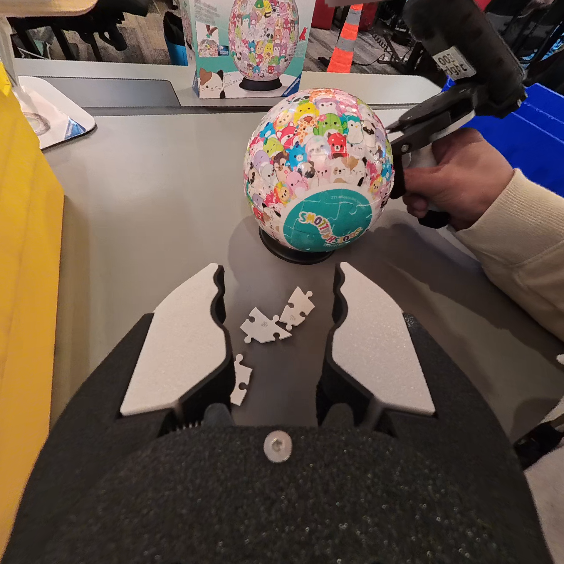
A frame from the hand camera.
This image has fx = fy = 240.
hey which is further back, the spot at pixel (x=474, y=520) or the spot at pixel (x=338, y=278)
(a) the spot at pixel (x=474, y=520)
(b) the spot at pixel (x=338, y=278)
(b)
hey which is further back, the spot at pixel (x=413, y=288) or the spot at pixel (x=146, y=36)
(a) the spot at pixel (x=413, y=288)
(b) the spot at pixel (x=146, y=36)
(b)
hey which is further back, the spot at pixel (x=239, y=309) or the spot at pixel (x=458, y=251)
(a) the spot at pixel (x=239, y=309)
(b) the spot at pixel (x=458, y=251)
(b)
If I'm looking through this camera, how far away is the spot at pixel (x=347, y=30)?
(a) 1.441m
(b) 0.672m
(a)
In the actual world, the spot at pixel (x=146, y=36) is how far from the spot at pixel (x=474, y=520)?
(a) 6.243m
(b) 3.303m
(b)
